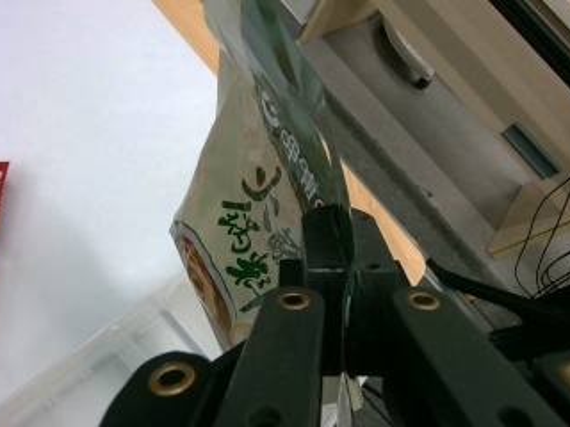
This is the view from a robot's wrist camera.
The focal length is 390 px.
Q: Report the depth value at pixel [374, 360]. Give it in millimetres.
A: 77
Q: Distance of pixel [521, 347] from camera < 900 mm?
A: nope
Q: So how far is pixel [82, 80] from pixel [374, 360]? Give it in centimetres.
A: 41.6
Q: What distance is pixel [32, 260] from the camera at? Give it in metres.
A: 0.304
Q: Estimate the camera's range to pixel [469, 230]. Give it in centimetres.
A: 149.8
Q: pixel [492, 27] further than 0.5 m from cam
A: yep
